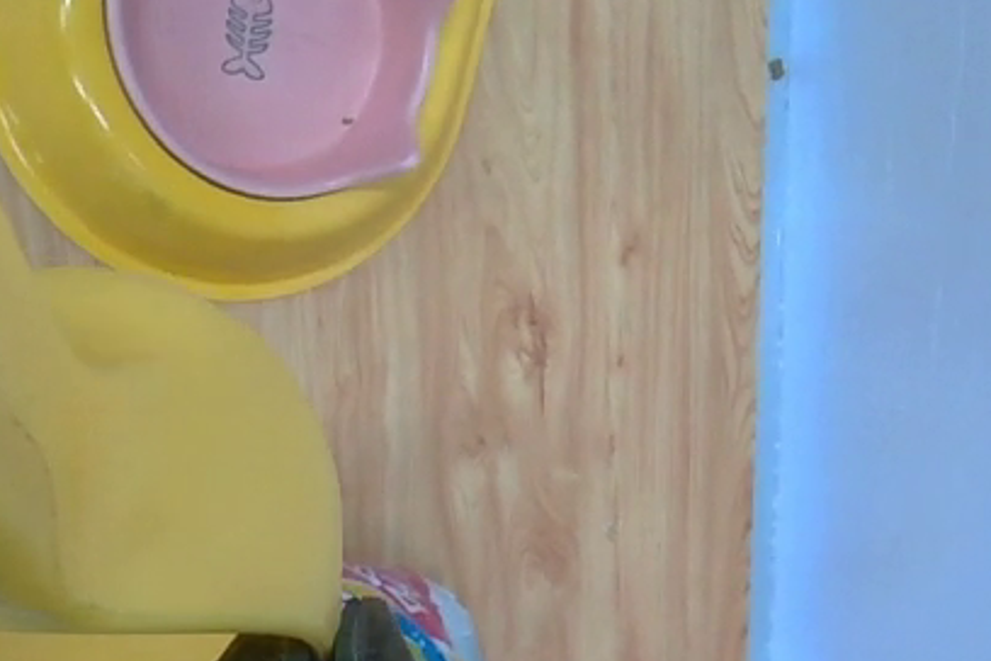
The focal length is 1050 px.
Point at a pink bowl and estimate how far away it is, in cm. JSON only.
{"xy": [278, 8], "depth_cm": 40.7}
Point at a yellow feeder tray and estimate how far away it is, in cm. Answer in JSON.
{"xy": [248, 249], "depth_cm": 41.5}
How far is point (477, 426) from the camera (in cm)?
51.8
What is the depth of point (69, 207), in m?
0.407
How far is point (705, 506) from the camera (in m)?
0.599
